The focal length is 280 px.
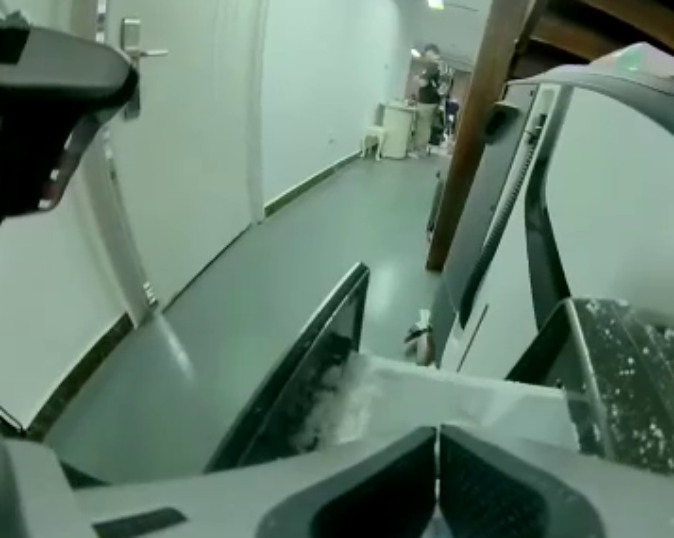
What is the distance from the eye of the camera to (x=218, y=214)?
168.8 cm

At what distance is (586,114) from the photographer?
0.27m

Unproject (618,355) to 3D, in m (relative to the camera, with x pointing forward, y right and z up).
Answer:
(0.086, 0.127, -0.041)

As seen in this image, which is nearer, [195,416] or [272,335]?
[195,416]

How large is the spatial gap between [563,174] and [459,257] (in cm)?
41.6

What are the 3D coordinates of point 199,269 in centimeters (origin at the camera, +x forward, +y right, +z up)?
(162.3, -76.5, 0.4)

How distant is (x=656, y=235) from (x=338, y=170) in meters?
3.26

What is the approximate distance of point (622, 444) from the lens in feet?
0.18

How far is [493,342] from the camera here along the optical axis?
472mm

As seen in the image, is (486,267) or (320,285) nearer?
(486,267)

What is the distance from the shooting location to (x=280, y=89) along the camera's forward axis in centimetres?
193.6

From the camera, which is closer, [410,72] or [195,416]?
[195,416]

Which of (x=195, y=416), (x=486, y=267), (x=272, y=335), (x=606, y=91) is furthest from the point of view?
(x=272, y=335)

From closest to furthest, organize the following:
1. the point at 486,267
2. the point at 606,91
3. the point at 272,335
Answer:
the point at 606,91
the point at 486,267
the point at 272,335

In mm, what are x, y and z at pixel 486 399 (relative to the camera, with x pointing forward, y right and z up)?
(120, 71, -66)

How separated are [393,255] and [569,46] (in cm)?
147.5

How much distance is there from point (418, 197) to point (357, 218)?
807 mm

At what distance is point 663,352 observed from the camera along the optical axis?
0.08 metres

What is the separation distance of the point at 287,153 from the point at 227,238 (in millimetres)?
904

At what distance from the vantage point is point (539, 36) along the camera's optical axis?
2.673 ft

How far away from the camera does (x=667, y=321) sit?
0.322 feet

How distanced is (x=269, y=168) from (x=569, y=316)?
222.8 centimetres

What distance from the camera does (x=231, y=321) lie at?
4.358ft
